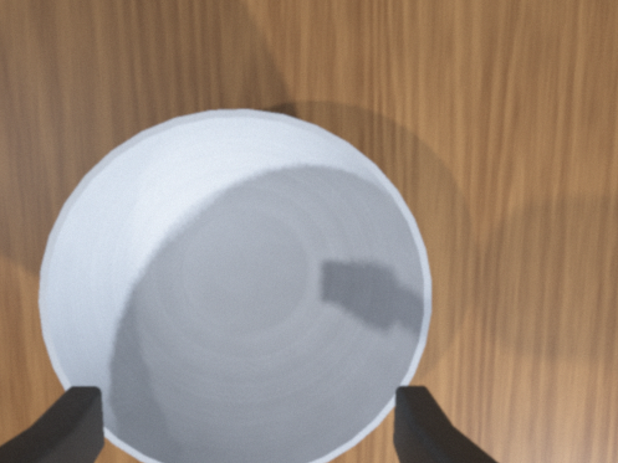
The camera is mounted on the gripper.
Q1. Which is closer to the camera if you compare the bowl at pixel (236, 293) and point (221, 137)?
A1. Point (221, 137) is closest.

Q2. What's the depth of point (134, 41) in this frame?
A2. Around 26.8 centimetres.

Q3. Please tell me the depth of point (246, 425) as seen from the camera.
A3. It's about 27.2 centimetres away.

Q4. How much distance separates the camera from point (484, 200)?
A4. About 29.4 centimetres.

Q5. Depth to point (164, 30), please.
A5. The camera is 26.8 centimetres from point (164, 30).

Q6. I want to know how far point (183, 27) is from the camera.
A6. Around 26.8 centimetres.

